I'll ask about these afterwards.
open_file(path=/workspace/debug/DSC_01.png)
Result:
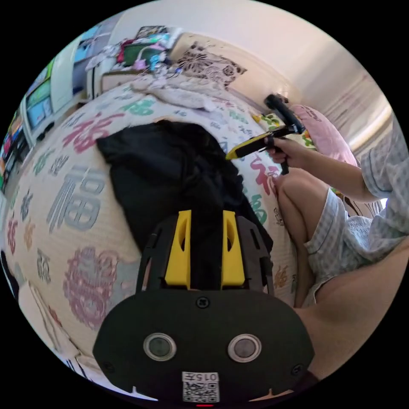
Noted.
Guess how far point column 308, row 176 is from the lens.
310 millimeters
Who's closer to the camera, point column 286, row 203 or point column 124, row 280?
Point column 124, row 280
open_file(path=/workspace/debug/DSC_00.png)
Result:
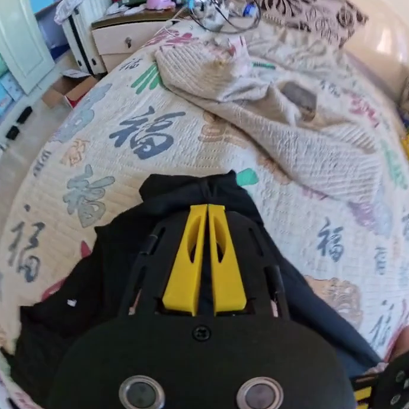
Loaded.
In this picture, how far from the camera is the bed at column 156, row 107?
258 millimeters
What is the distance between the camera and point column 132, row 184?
211 millimeters
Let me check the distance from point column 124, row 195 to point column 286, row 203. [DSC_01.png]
467 millimeters
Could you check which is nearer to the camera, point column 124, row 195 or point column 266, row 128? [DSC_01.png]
Point column 124, row 195
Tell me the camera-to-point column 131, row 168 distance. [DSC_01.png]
218 millimeters
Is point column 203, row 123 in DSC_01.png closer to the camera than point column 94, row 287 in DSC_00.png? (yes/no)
No
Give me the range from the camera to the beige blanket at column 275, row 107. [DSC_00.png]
215 millimeters
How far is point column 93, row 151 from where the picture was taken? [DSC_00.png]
224 millimeters
